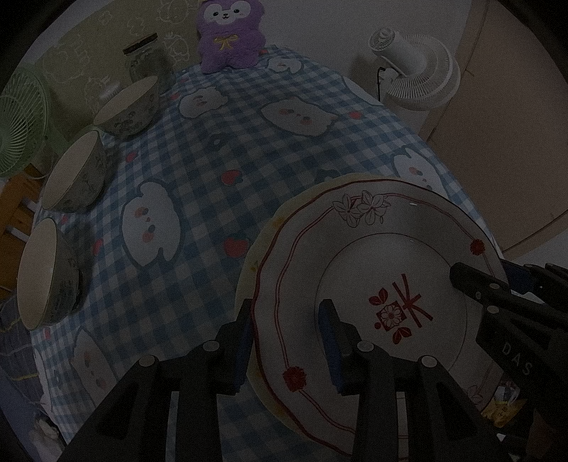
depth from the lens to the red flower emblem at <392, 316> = 123mm
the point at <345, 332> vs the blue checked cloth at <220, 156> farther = the blue checked cloth at <220, 156>
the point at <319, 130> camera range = 236mm
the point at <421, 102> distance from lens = 414mm
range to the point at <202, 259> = 183mm
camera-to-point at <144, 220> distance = 200mm
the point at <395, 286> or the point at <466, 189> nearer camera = the point at <395, 286>
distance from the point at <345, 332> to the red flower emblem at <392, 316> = 54mm
